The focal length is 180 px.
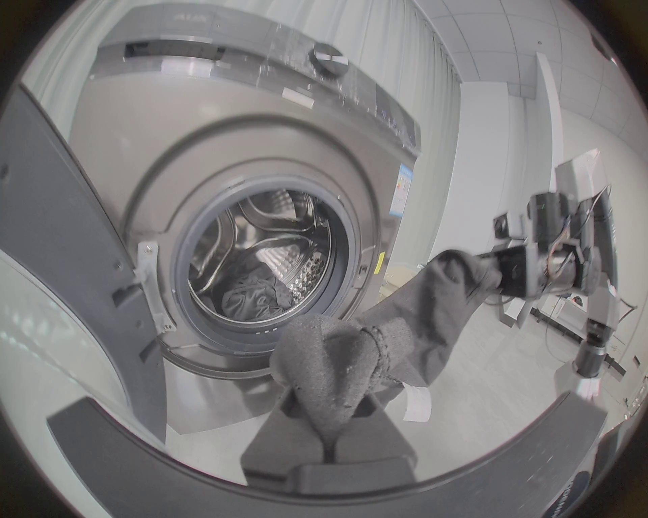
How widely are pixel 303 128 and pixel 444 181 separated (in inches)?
90.54

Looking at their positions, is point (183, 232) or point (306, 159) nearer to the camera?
point (183, 232)

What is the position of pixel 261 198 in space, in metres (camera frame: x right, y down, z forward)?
(-0.185, -0.174, 0.485)

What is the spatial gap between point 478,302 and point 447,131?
239.4cm

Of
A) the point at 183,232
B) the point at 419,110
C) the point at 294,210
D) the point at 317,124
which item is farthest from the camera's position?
the point at 419,110

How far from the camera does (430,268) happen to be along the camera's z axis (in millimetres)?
162

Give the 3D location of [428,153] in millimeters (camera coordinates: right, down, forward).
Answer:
(1000, -995, 1361)

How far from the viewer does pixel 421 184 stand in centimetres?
144.7

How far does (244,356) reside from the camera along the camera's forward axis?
0.290 metres

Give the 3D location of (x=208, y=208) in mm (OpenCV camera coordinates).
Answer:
(-133, -57, 176)

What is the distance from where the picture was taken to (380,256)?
41.6cm

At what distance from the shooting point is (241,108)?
5.79 inches

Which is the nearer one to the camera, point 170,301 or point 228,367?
point 170,301

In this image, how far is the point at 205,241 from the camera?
1.420ft

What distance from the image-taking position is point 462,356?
0.749m

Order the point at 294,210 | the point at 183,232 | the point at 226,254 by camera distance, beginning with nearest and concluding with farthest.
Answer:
the point at 183,232, the point at 226,254, the point at 294,210

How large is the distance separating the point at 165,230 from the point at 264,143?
0.158 meters

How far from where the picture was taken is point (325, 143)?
231 millimetres

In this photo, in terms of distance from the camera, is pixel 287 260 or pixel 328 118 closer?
pixel 328 118

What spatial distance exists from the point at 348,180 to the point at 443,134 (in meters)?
2.102

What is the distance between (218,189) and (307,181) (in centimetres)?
11.9

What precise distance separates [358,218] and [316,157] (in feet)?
0.475

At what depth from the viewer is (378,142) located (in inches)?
10.76
